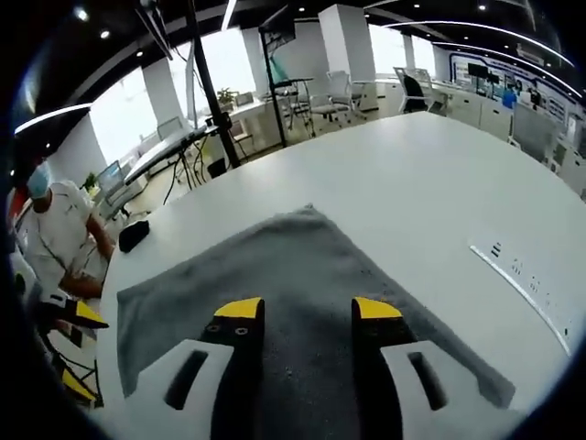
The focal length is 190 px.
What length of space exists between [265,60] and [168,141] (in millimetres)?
1268

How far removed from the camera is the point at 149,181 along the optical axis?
3364 mm

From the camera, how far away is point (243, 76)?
3.37 meters

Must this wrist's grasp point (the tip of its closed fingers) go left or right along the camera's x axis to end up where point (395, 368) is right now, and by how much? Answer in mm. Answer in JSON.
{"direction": "right", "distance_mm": 20}

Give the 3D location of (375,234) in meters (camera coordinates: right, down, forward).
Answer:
(0.086, 0.024, 0.218)

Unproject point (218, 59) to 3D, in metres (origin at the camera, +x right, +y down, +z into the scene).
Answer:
(-1.839, -3.363, 2.896)

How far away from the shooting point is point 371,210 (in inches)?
9.82

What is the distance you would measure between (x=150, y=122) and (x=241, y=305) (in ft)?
16.45

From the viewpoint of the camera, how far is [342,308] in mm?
158

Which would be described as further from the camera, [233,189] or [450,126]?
[450,126]

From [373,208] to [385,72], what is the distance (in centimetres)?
526.9

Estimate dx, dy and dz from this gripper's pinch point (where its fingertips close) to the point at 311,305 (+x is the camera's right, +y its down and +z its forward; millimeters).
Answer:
(-3, 30, 39)

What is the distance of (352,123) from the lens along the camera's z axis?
3.00 m

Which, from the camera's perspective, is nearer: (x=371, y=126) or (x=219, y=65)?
(x=371, y=126)

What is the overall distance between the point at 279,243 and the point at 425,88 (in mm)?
2506

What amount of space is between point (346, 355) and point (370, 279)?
0.257 ft

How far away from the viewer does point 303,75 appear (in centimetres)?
365.6

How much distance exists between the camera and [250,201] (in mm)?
322

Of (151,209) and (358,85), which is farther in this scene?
(358,85)

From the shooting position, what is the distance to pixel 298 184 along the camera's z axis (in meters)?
0.33

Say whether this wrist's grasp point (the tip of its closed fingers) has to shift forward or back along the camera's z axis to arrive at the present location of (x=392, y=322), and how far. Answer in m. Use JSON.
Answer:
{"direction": "back", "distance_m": 0.052}

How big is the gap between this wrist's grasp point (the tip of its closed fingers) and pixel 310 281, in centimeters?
6.0

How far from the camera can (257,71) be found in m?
3.43

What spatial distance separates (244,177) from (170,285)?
270mm

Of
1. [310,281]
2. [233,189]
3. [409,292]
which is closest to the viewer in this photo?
[409,292]

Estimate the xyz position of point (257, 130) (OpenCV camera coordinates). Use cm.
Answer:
(-69.2, -127.4, 272.0)

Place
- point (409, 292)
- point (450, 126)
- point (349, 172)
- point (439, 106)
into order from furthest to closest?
point (439, 106)
point (450, 126)
point (349, 172)
point (409, 292)
